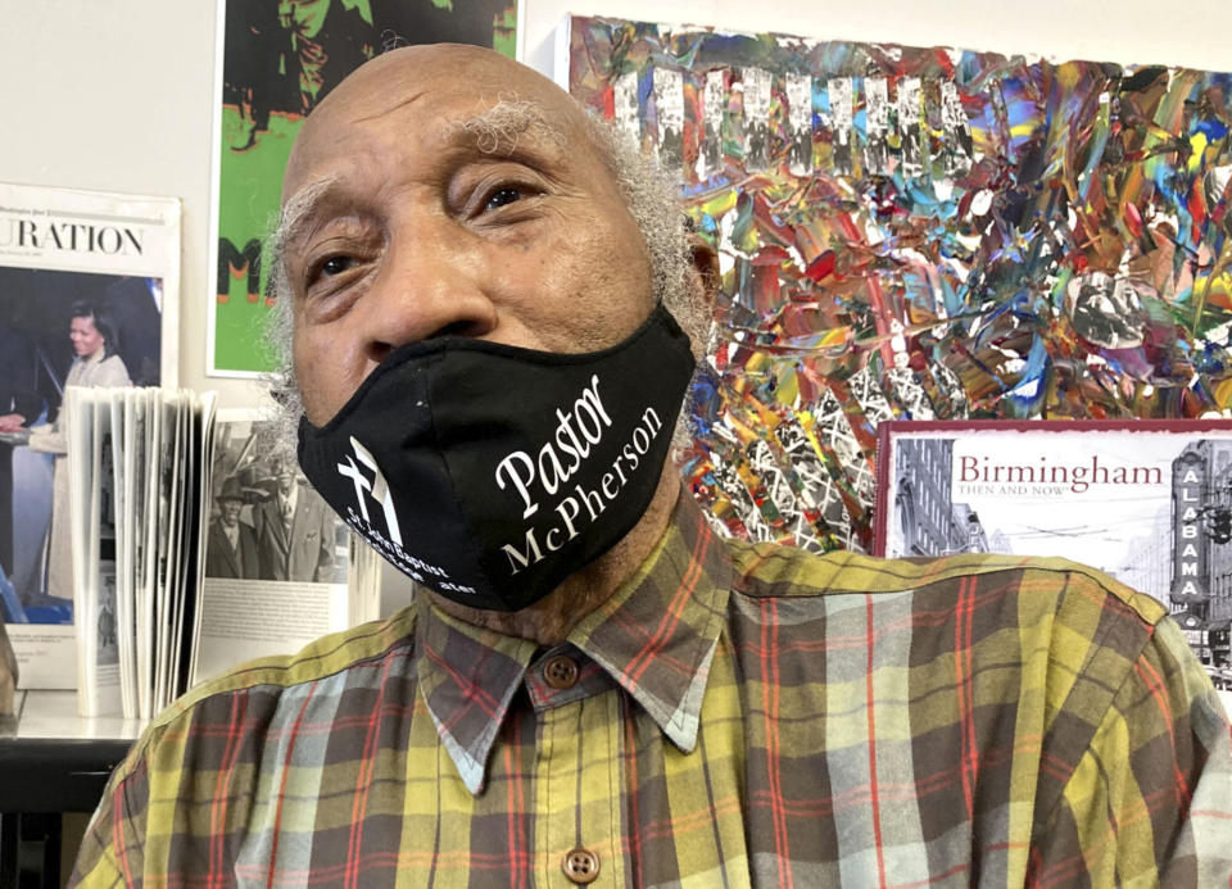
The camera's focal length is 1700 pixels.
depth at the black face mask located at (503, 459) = 26.4 inches
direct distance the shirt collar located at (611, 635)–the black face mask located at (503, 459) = 4.6 inches
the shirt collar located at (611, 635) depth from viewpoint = 29.3 inches
